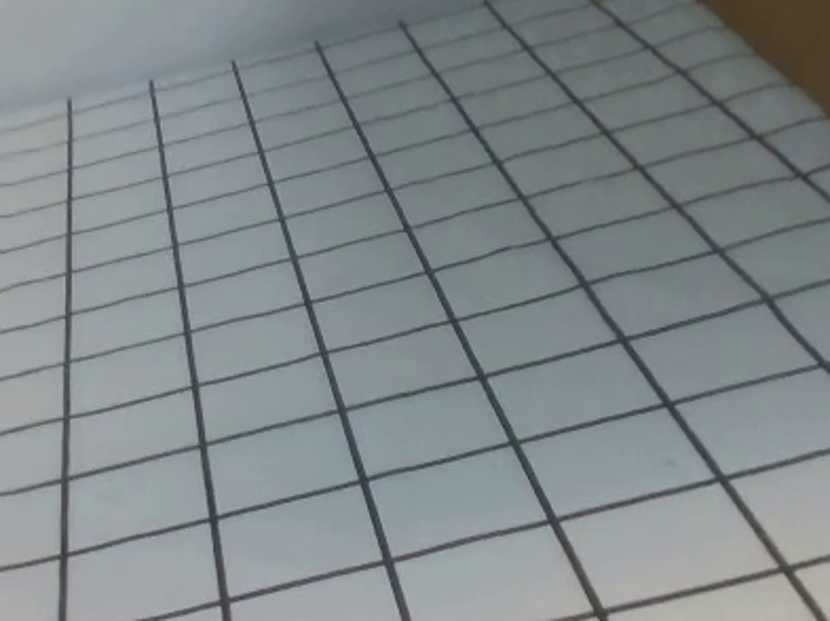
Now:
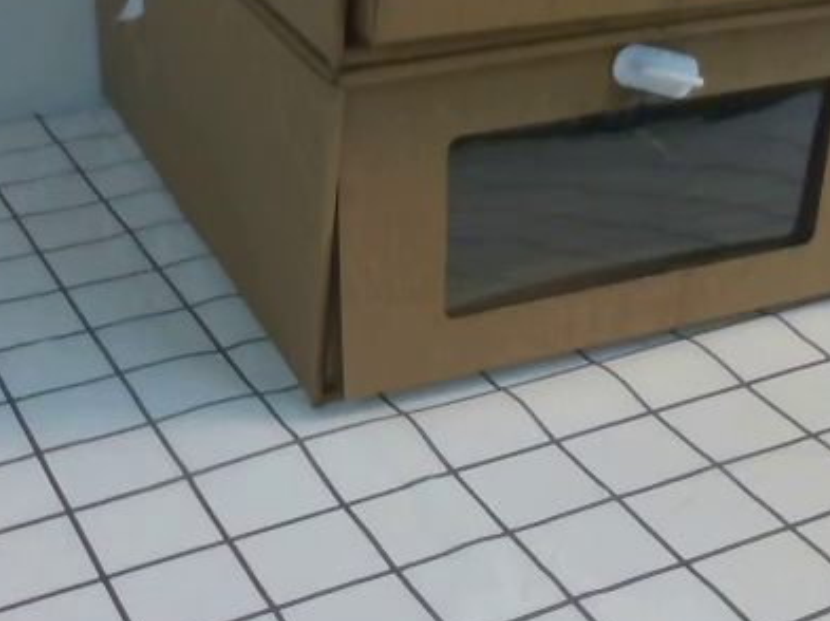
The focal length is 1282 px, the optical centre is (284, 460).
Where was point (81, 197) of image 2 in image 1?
[624, 47]
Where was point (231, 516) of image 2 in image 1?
[826, 339]
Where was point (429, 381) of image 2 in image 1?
out of view
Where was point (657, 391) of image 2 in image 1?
out of view
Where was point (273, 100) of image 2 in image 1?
out of view
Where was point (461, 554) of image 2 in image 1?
out of view
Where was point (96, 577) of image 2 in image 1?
[657, 403]
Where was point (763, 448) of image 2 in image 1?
out of view
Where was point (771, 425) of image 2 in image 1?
out of view
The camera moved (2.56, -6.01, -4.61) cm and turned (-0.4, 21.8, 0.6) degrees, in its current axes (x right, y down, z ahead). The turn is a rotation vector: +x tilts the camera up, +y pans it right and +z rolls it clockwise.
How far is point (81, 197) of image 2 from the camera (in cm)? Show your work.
Match in image 1: (624, 47)
Lens distortion: small
Without the rotation = (624, 47) rotated by (0.4, -21.8, -0.6) degrees = (124, 47)
Parallax in y = 47 − 197 = -150 px
Pixels from centre = 47 − 460 = -413 px
Depth = (focal length × move down − pixels from centre × move ahead) / parallax = (1282 × (-6.01) − (-413) × (-4.61)) / (-150) = (-7704.82 − 1903.93) / (-150) = -9608.75 / (-150) = 64.1 cm
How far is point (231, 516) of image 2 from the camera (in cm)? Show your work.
Match in image 1: (826, 339)
Lens distortion: small
Without the rotation = (826, 339) rotated by (0.4, -21.8, -0.6) degrees = (308, 337)
Parallax in y = 337 − 516 = -179 px
Pixels from centre = 337 − 460 = -123 px
Depth = (focal length × move down − pixels from centre × move ahead) / parallax = (1282 × (-6.01) − (-123) × (-4.61)) / (-179) = (-7704.82 − 567.03) / (-179) = -8271.85 / (-179) = 46.2 cm
